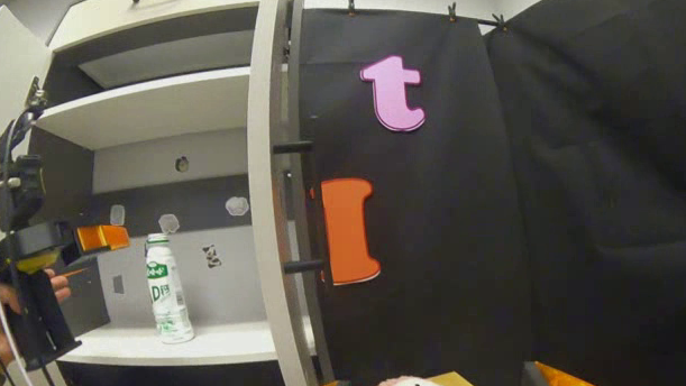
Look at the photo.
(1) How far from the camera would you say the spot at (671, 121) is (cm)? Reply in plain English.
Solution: From where the picture was taken, the spot at (671, 121) is about 57.1 cm away.
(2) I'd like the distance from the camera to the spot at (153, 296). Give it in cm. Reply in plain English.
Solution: From the lens, the spot at (153, 296) is about 55.5 cm away.
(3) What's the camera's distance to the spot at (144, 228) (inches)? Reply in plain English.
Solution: The spot at (144, 228) lies at roughly 29.2 in from the camera.
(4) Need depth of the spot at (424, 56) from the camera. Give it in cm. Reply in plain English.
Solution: The spot at (424, 56) appears at a camera distance of 110.9 cm.
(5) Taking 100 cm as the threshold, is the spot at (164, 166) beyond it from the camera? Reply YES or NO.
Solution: NO
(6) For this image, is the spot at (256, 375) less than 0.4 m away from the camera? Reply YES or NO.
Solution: NO
